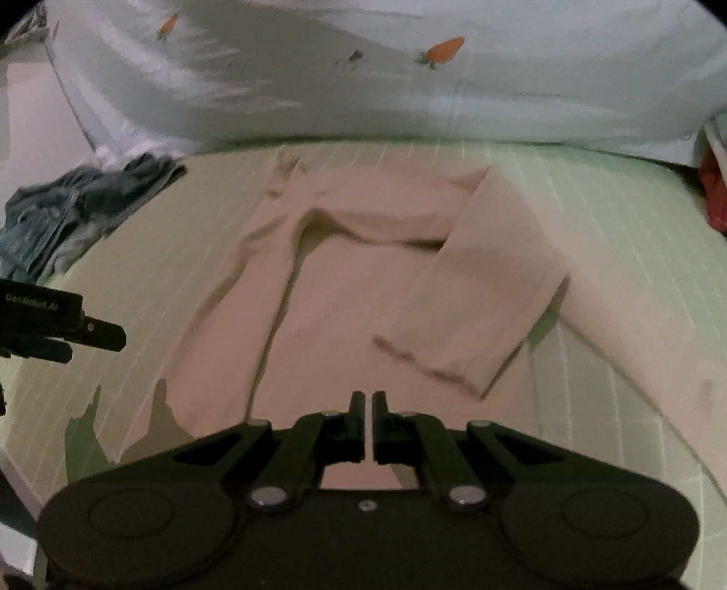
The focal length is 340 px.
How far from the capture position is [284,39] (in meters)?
0.349

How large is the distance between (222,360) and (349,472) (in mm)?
129

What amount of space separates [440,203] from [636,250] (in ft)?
0.719

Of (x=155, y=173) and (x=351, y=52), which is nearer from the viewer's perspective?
(x=351, y=52)

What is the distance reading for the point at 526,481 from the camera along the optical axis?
56 millimetres

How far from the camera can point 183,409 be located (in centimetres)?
21.2

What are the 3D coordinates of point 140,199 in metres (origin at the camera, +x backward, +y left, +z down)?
(-0.481, 0.418, -0.210)

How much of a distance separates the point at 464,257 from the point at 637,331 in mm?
159

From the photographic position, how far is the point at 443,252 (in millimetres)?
267

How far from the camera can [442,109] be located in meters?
0.408

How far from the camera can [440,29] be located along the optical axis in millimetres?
297

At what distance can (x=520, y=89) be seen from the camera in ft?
1.136

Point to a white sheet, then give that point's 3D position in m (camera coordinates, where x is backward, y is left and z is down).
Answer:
(500,91), at (-0.359, -0.172, -0.302)

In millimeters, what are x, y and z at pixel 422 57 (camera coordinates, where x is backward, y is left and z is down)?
(-339, -64, -332)

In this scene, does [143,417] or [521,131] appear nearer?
[143,417]

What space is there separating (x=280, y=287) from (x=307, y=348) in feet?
0.221

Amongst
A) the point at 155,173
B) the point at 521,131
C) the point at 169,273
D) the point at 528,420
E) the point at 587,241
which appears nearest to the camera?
the point at 528,420

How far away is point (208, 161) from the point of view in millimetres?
550
